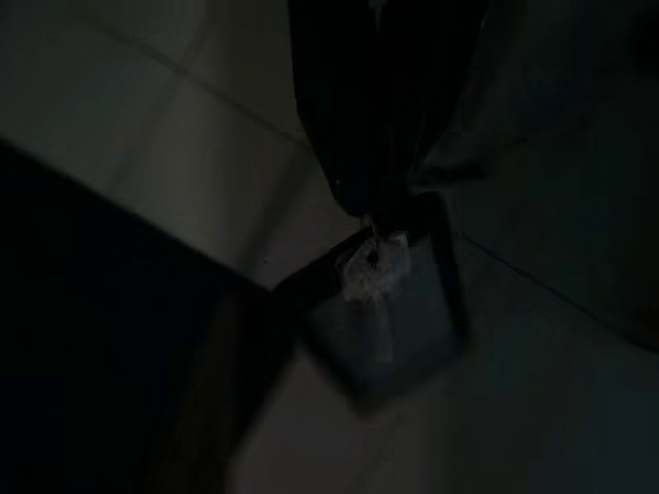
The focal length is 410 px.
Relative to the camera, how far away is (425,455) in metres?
0.721

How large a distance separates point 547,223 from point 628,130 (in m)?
0.243

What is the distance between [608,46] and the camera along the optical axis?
74.3cm

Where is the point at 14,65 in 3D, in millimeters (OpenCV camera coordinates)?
(-583, -349, 745)

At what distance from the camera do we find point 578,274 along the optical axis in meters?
0.711

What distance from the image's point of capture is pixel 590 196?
72.3 cm

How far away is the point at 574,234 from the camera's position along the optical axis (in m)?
0.714

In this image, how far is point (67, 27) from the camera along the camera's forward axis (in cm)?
73.4

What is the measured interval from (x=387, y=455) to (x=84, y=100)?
835 millimetres

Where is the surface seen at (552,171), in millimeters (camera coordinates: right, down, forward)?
(396, -147, 722)

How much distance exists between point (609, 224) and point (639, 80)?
0.279 m

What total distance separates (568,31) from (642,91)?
0.175 m

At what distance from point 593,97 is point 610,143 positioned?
90 millimetres

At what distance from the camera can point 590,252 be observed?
2.344 ft

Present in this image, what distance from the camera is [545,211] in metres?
0.712

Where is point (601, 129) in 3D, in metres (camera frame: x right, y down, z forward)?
(0.495, -0.228, 0.736)

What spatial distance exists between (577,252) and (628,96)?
1.024 ft

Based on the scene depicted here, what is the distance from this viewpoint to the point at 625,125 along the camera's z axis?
74.0cm
